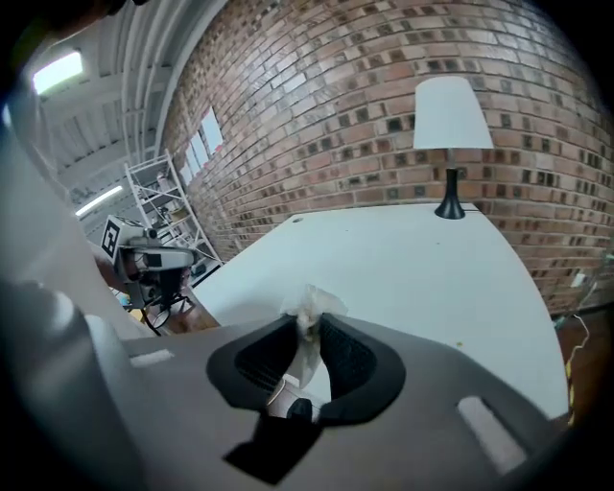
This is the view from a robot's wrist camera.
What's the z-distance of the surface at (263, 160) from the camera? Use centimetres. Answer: 72.3 centimetres.
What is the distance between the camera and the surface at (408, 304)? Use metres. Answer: 0.180 metres.
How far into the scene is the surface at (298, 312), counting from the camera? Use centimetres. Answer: 10.2 centimetres.
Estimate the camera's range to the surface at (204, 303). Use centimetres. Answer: 31.8 centimetres.
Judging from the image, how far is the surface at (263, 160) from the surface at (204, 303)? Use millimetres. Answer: 743 millimetres.
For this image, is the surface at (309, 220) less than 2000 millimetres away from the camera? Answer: Yes.
